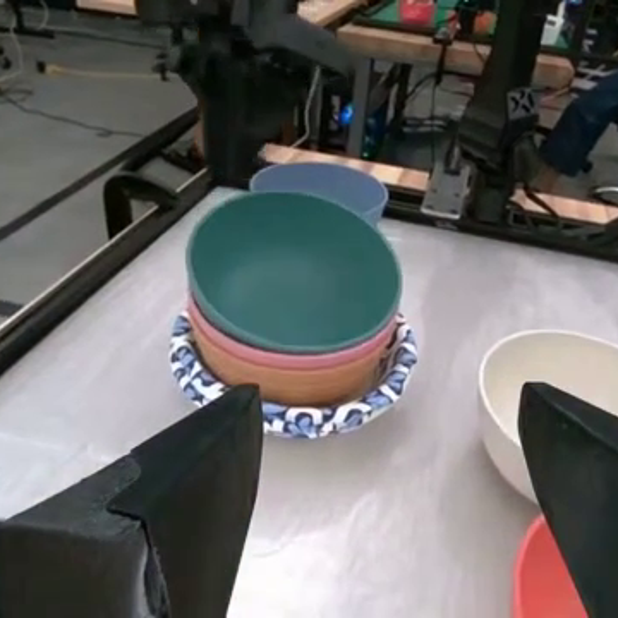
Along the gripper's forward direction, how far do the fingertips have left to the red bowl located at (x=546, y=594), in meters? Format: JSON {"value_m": 0.148}
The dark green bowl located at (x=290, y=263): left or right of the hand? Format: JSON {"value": "left"}
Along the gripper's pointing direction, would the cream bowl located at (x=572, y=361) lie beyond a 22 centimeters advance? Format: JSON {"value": true}
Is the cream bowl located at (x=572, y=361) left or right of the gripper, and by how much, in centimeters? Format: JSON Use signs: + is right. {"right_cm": 17.8}
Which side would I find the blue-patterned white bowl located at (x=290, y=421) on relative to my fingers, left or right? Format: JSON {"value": "left"}
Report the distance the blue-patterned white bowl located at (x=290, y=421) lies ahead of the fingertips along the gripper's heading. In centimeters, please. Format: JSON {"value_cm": 23.3}
